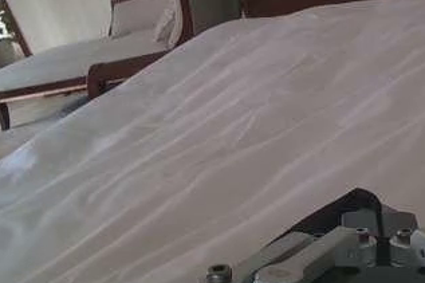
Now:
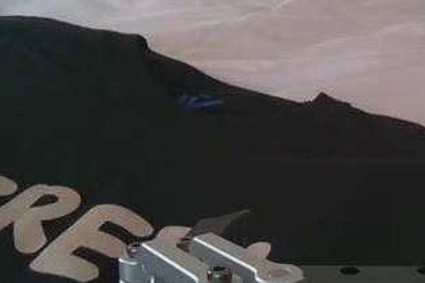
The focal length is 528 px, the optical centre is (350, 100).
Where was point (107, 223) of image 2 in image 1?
out of view
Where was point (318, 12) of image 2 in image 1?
[278, 127]
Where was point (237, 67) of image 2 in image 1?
[174, 273]
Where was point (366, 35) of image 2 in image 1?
[323, 141]
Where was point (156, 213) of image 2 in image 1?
out of view
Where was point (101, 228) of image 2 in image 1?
out of view
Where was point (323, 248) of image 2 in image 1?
out of view
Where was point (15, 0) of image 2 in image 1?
out of view
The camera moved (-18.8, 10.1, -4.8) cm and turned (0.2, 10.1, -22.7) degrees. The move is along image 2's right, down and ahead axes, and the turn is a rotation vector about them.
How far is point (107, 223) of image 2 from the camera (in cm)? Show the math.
In image 1: out of view, so can't triangulate
Estimated depth ≈ 26.4 cm
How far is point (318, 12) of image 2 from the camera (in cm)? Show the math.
In image 1: (278, 127)
Lens distortion: small
With the camera's turn undone = (278, 127) rotated by (-0.2, -10.1, 22.7) degrees = (177, 80)
Disparity in x = 177 - 318 = -141 px
Pixels from centre = 177 - 350 = -173 px
Depth = (focal length × move right - pixels from centre × move ahead) / disparity = (528 × (-18.8) - (-173) × (-4.8)) / (-141) = (-9926.4 - 830.4) / (-141) = -10756.8 / (-141) = 76.3 cm
